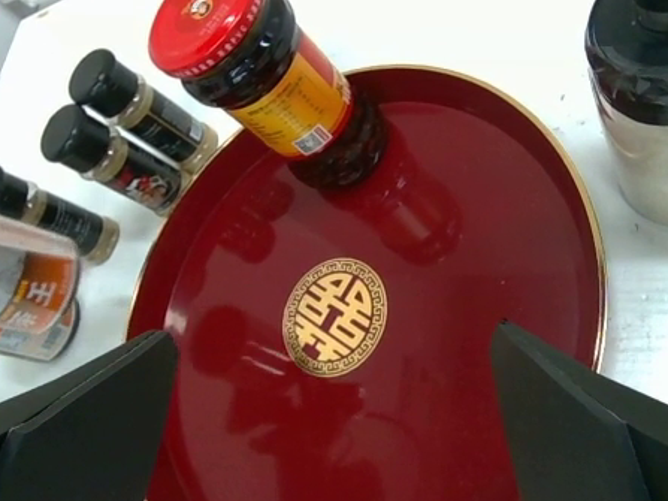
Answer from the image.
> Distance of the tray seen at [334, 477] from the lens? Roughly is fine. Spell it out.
twelve inches
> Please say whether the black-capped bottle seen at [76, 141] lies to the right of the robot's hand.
nope
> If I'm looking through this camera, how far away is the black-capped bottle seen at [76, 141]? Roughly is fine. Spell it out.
fourteen inches
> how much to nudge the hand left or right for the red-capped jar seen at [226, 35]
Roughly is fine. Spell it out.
left: two inches
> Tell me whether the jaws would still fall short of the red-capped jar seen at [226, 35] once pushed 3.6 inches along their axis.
yep
